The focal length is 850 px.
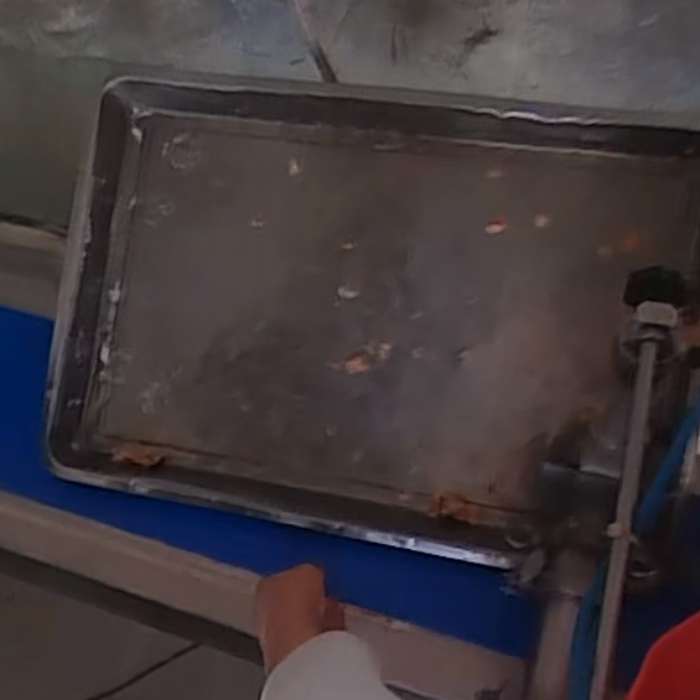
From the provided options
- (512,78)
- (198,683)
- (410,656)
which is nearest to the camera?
(410,656)

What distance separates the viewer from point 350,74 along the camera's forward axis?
1049 mm

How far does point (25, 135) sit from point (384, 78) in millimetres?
836

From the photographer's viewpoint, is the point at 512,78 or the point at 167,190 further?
the point at 512,78

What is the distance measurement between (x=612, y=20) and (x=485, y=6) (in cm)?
13.4

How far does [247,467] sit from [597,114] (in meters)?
0.439

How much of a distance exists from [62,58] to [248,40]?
1.079ft

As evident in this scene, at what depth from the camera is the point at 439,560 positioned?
73.6 cm

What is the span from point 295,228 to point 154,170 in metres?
0.156

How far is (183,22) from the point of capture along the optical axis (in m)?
1.104

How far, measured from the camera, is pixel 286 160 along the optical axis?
31.96 inches

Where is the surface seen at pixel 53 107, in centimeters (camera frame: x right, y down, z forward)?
(-51.0, -41.7, 147.8)

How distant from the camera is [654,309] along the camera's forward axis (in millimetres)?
505

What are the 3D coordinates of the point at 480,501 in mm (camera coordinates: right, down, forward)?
(119, 139, 774)

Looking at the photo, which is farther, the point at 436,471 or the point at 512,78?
the point at 512,78

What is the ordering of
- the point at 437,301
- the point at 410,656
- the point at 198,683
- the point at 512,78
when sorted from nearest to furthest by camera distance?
the point at 410,656, the point at 437,301, the point at 512,78, the point at 198,683

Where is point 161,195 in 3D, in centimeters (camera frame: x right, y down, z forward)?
(-18.5, -15.2, 84.0)

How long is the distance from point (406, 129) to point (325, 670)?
1.615 feet

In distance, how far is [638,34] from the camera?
914mm

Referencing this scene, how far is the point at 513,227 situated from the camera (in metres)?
0.756

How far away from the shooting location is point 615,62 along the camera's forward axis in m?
0.943

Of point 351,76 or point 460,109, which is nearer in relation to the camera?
point 460,109

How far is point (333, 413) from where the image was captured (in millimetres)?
801
